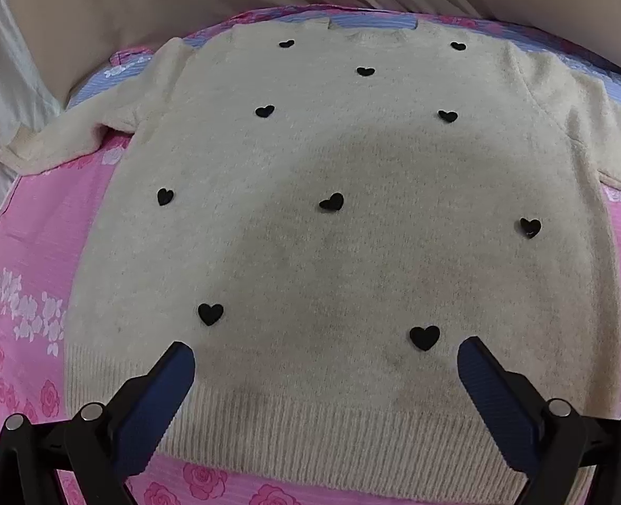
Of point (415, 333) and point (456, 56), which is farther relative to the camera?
point (456, 56)

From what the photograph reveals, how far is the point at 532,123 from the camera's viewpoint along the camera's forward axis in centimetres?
25.3

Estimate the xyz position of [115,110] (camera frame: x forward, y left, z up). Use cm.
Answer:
(32.0, 24.2, 17.3)

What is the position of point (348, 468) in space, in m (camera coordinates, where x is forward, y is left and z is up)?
(0.169, -0.022, -0.135)

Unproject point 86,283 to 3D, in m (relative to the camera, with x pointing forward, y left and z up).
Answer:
(0.250, 0.209, -0.029)

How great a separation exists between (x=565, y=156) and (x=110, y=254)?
441mm

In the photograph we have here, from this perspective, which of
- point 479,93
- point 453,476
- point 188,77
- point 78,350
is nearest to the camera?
point 453,476

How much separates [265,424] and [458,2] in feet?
1.930

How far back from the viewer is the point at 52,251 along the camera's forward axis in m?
0.295

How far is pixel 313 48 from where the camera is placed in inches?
13.48

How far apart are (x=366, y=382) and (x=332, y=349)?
30 millimetres

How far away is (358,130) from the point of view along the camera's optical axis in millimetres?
275

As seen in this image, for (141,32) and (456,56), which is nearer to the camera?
(456,56)

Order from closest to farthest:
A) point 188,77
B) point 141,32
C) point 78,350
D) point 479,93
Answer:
1. point 78,350
2. point 479,93
3. point 188,77
4. point 141,32

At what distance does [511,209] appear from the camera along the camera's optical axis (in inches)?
8.74

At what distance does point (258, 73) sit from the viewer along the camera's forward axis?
0.337 metres

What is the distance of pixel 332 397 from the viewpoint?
190 millimetres

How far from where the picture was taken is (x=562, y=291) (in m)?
0.188

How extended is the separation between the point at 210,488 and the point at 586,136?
47.2 cm

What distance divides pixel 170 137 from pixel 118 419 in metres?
0.315

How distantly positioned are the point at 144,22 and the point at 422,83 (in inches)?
20.64

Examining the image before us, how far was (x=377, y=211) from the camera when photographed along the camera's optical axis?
23.9 centimetres

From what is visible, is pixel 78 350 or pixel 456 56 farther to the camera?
pixel 456 56
